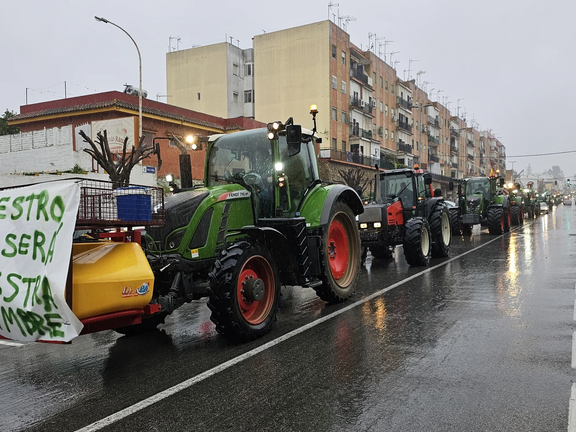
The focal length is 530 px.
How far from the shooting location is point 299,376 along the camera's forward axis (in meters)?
4.58

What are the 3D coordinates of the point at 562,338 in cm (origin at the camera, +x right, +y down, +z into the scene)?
(294, 131, 569)

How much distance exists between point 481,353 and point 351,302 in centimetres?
288

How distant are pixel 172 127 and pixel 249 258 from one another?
26.8 metres

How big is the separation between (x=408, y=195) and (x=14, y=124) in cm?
2815

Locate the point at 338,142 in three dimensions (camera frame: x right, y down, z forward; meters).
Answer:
(4.49, -6.63, 47.56)

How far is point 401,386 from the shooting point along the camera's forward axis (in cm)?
427

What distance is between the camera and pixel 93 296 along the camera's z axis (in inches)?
172

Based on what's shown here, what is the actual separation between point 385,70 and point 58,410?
58.9 metres

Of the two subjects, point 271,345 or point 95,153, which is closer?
point 271,345

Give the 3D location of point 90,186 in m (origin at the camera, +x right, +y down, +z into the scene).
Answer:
(-1.68, -0.25, 4.53)

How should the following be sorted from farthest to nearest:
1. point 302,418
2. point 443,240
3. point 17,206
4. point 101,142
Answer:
point 101,142 > point 443,240 > point 17,206 > point 302,418

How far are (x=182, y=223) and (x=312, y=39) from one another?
4279 cm

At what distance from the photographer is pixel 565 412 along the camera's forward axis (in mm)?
3708

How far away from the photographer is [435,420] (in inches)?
142

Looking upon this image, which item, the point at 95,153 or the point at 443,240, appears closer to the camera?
the point at 443,240

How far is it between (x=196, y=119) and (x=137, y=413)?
3035cm

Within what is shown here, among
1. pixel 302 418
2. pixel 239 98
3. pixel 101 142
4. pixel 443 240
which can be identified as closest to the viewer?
pixel 302 418

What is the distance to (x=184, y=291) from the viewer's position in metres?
5.51

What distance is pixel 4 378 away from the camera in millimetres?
4853

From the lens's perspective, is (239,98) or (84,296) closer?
(84,296)

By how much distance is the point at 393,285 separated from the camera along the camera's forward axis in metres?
9.46

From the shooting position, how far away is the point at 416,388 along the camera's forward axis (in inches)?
167
